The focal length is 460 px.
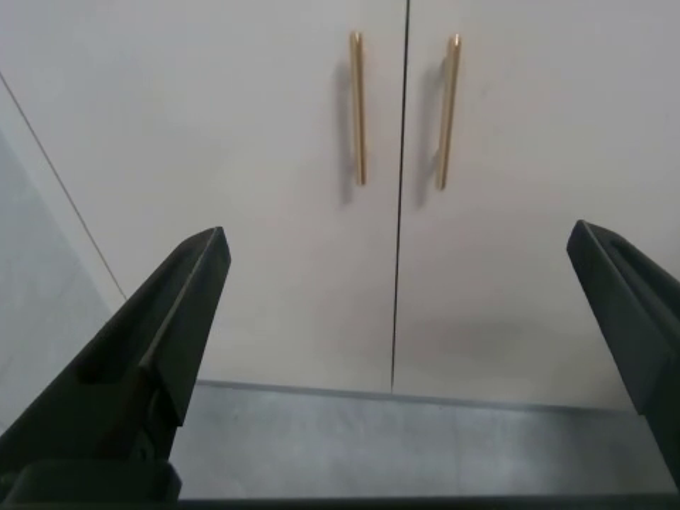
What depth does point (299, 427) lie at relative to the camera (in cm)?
81.3

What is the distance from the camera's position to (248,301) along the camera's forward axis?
615 mm

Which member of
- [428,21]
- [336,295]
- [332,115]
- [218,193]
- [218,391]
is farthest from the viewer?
[218,391]

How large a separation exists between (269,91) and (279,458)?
603 mm

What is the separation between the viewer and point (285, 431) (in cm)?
80.9

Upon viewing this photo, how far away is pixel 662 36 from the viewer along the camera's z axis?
0.339 meters

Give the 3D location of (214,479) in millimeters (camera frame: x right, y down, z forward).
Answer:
(-200, 360, 762)

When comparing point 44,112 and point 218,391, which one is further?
point 218,391

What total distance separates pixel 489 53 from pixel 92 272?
1.737ft

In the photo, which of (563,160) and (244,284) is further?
(244,284)

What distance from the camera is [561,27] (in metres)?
0.345

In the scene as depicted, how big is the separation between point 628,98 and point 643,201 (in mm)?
118

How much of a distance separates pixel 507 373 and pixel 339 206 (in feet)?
1.224

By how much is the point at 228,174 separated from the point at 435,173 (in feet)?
0.672

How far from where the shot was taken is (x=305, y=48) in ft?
1.251

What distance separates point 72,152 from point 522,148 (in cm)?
43.6

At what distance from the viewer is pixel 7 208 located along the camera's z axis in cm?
50.1

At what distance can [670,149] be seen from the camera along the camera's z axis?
401 millimetres

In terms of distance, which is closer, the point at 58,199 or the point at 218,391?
the point at 58,199

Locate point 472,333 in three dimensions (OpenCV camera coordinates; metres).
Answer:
(0.175, 0.104, 0.612)

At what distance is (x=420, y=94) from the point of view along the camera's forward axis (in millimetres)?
395

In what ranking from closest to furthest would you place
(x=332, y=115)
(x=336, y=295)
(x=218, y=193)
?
(x=332, y=115)
(x=218, y=193)
(x=336, y=295)

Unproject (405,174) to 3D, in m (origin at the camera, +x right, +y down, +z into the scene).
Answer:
(0.064, -0.077, 0.453)
